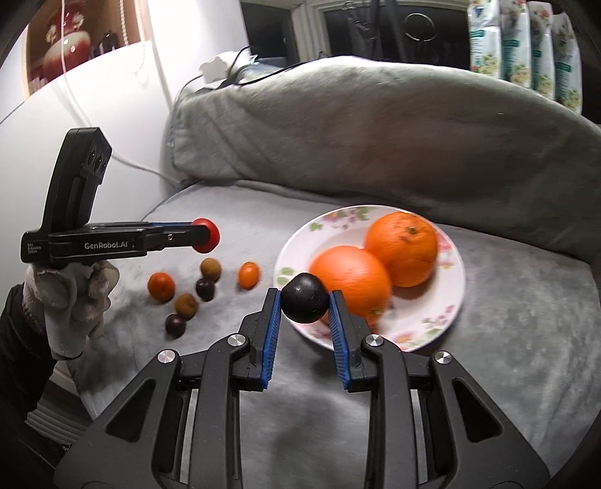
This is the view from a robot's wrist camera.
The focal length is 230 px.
The spot at pixel (437, 292) is how far from the camera?
A) 0.718 m
B) 0.357 m
C) 0.088 m
D) 0.177 m
=> D) 0.177 m
How far does the spot at pixel (343, 285) lie from the point of view of this shot?
A) 0.043 m
B) 0.081 m
C) 0.023 m
D) 0.152 m
=> D) 0.152 m
Range to the spot at pixel (254, 140)?
A) 0.039 m
B) 0.080 m
C) 0.162 m
D) 0.329 m
=> D) 0.329 m
ok so the spot at pixel (491, 182) and the spot at pixel (318, 362), which one is further away from the camera in this shot
A) the spot at pixel (491, 182)
B) the spot at pixel (318, 362)
=> A) the spot at pixel (491, 182)
Determine whether the spot at pixel (338, 400) or the spot at pixel (213, 322) is closer to the camera.
A) the spot at pixel (338, 400)
B) the spot at pixel (213, 322)
=> A) the spot at pixel (338, 400)
How far do you reckon the spot at pixel (437, 292) is from the spot at pixel (338, 400)?
A) 0.124 m
B) 0.520 m
C) 0.254 m
=> A) 0.124 m
Roughly how far is the spot at pixel (213, 322) from the spot at pixel (318, 362) in the actual scene?
A) 0.230 m
B) 0.057 m
C) 0.115 m
D) 0.028 m
=> C) 0.115 m
